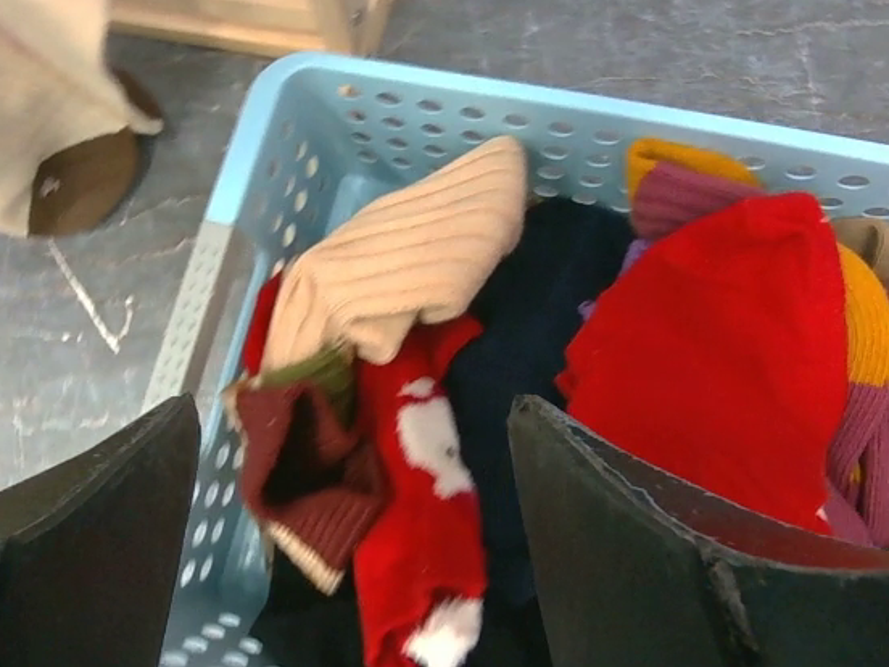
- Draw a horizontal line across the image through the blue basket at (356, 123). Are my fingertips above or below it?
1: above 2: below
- 2
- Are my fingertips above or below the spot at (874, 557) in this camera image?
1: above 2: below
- 1
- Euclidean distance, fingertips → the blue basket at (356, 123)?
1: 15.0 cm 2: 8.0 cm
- 1
